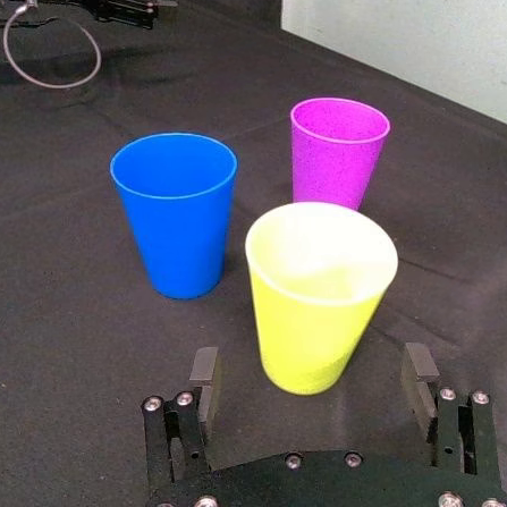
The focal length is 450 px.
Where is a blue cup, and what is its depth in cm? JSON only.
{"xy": [176, 213], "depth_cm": 21.5}
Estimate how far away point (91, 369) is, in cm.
22.8
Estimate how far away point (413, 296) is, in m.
0.286
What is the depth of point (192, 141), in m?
0.256
